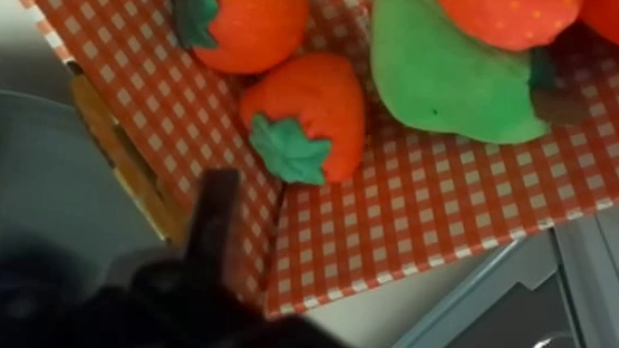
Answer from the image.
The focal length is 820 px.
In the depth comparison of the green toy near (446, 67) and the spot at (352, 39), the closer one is the green toy near (446, 67).
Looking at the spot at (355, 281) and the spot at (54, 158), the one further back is the spot at (54, 158).
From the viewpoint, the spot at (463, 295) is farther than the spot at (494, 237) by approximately 13 centimetres.
